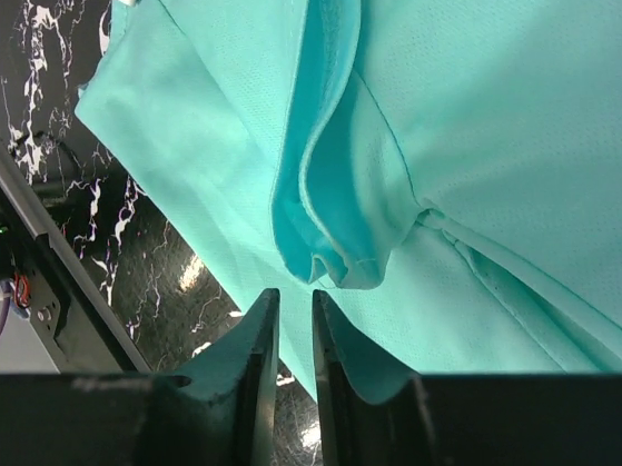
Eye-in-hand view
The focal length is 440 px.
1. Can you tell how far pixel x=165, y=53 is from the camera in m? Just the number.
0.215
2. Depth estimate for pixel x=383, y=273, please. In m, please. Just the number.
0.152
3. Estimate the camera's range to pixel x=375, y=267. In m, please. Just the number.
0.148
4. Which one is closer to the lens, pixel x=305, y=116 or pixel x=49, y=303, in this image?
pixel x=305, y=116
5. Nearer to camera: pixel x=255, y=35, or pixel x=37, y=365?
pixel x=255, y=35
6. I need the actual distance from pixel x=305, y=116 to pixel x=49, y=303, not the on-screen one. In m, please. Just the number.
0.367
